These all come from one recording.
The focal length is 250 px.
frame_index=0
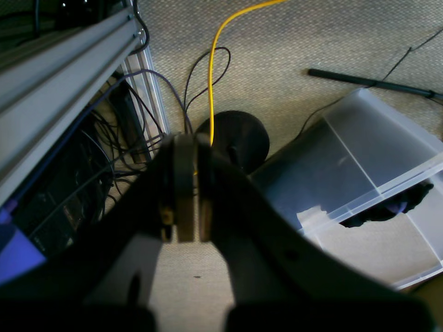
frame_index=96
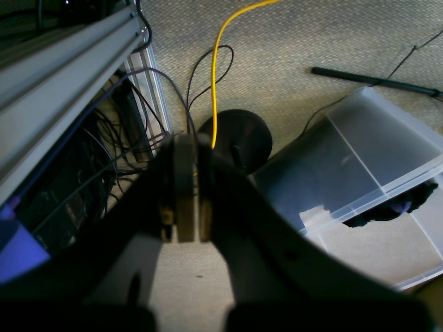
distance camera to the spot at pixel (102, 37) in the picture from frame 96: 12.2 inches
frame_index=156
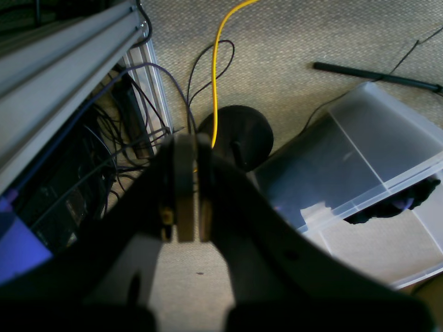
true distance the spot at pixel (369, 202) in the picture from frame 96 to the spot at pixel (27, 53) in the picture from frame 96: 21.5 inches
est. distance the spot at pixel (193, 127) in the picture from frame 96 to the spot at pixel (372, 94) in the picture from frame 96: 17.9 inches
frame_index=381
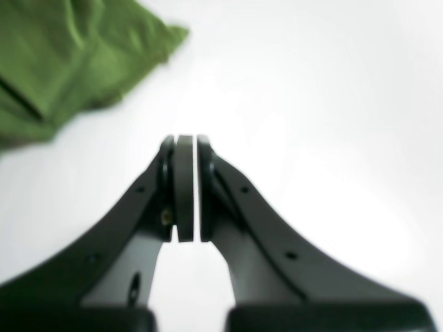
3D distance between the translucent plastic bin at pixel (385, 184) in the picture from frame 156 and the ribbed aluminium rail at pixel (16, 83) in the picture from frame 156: 21.5 inches
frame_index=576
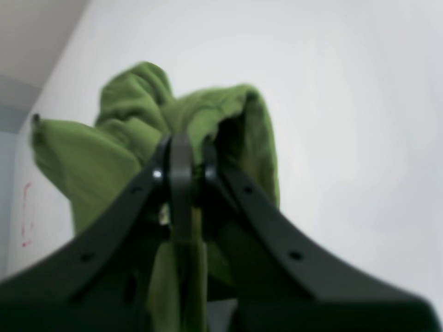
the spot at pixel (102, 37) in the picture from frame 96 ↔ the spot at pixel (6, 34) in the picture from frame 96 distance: 16.7 inches
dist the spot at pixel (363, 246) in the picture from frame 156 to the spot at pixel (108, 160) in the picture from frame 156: 36.3 inches
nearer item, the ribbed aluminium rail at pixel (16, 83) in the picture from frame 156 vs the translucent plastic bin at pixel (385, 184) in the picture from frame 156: The ribbed aluminium rail
